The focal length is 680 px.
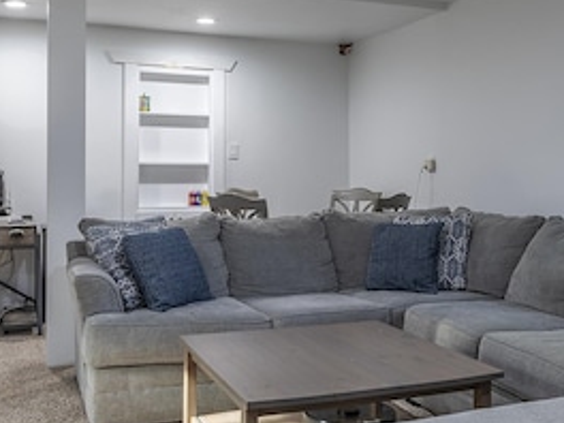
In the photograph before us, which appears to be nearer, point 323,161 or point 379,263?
point 379,263

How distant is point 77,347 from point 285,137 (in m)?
3.18

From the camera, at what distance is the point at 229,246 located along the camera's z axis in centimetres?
381

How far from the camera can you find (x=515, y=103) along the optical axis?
4.26 meters

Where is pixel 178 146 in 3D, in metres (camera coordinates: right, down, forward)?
(-0.90, -0.56, 5.85)

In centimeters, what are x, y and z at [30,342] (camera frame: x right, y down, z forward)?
(-164, 86, 436)

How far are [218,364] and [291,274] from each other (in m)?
1.53

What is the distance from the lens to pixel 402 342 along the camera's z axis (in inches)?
105

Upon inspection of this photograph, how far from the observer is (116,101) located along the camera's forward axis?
5475 mm

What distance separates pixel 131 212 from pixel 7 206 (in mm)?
968

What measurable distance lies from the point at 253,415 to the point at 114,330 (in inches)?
43.4

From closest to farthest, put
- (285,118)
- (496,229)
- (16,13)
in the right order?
1. (496,229)
2. (16,13)
3. (285,118)

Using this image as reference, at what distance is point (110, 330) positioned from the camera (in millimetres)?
2863

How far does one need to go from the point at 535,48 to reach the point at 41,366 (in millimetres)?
3405

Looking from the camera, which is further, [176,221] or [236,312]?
[176,221]

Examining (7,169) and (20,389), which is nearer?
(20,389)

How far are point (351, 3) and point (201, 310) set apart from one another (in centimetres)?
258

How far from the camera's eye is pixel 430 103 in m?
5.11

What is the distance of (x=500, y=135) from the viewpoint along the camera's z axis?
4396mm

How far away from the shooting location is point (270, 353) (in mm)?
2490

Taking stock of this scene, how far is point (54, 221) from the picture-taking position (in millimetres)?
3830

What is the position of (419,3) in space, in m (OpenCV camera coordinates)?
(0.94, -1.44, 4.81)

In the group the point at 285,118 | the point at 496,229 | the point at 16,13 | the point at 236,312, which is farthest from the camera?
the point at 285,118
